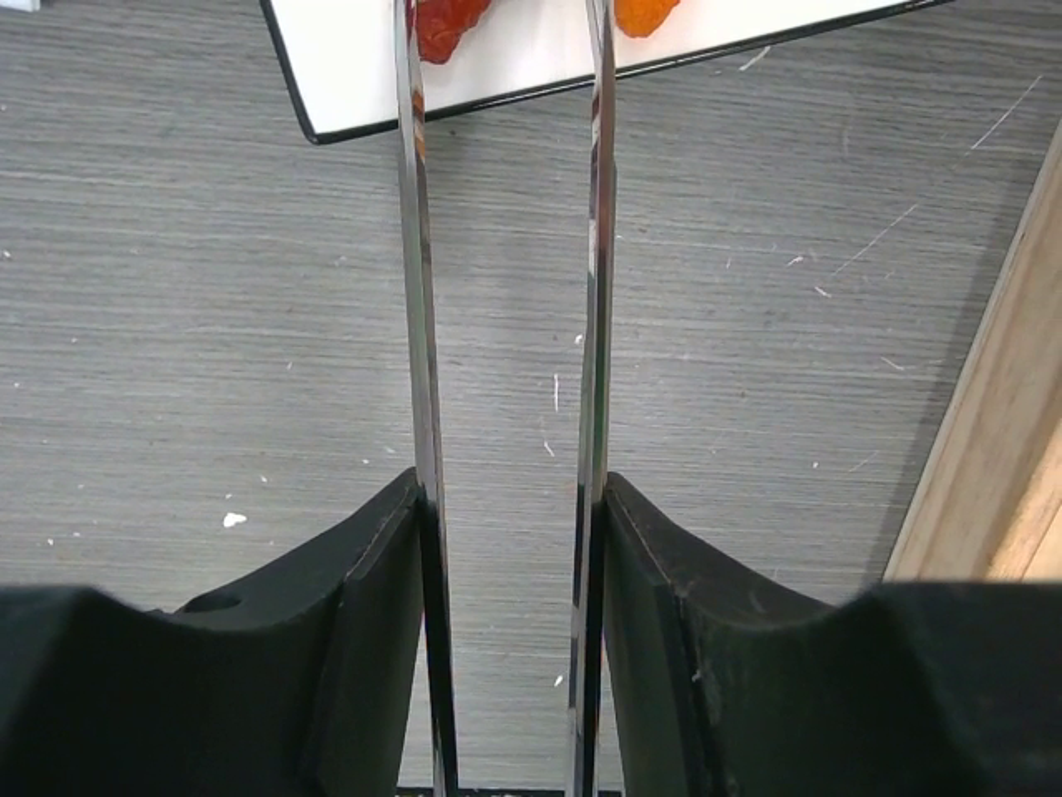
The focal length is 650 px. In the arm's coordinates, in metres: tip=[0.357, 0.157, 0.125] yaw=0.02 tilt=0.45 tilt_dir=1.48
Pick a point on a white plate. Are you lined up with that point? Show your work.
White plate: pixel (528, 45)
Where the gripper would land: (501, 331)
Gap right in the picture ≈ 0.009 m
Gap up in the picture ≈ 0.096 m
Picture right, in the arm's axes = (cos(yaw), sin(yaw)) = (cos(0.02), sin(0.02)) = (1.000, 0.020)
Picture up, in the arm's axes = (-sin(yaw), cos(yaw)) = (-0.020, 1.000)
Move = gap right × picture right + gap up × picture up = 0.009 × (1.000, 0.020) + 0.096 × (-0.020, 1.000) = (0.007, 0.096) m
Target = tip + move = (0.357, 0.157) + (0.007, 0.096) = (0.364, 0.253) m
Distance to move = √(0.007² + 0.096²) = 0.096 m
Lined up (within 0.02 m)? 0.096 ≥ 0.02, so no
